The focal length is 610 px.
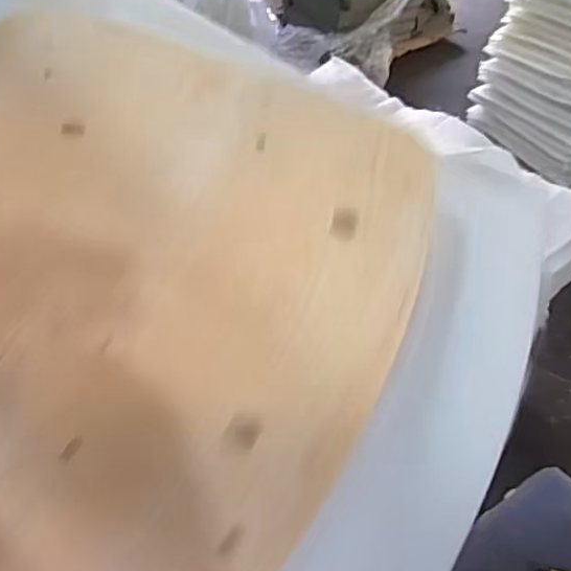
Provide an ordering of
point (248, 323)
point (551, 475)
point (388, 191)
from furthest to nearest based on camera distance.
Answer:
point (551, 475) > point (388, 191) > point (248, 323)

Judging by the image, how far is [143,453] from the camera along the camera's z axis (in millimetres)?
321

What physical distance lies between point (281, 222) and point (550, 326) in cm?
194.3

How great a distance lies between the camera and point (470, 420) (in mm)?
398

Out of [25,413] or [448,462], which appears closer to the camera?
[25,413]

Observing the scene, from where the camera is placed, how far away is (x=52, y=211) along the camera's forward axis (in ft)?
1.35

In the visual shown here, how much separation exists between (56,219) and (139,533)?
0.22 meters

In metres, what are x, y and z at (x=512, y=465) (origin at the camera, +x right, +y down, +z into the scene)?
(0.765, 0.623, 2.101)

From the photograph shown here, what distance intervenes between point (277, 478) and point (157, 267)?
155 mm

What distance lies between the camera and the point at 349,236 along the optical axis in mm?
428

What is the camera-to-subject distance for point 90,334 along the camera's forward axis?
1.181 ft

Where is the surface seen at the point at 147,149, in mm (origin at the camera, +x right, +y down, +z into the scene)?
(-103, -98, 452)

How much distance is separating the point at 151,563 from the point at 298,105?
1.219 feet

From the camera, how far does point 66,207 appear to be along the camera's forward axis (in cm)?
41.5

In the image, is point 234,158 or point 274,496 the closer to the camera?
point 274,496

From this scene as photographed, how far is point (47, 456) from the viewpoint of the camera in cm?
31.7

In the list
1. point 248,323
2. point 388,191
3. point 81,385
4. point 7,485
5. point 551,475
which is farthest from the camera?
point 551,475

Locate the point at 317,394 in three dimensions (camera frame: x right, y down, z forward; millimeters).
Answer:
(17, 65, 353)

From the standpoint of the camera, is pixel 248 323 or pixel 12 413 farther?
pixel 248 323

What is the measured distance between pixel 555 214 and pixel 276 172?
1.67 metres

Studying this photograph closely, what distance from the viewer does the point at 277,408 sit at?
0.35 metres

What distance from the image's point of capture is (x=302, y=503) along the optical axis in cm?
32.0

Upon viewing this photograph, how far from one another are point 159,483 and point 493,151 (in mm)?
1950
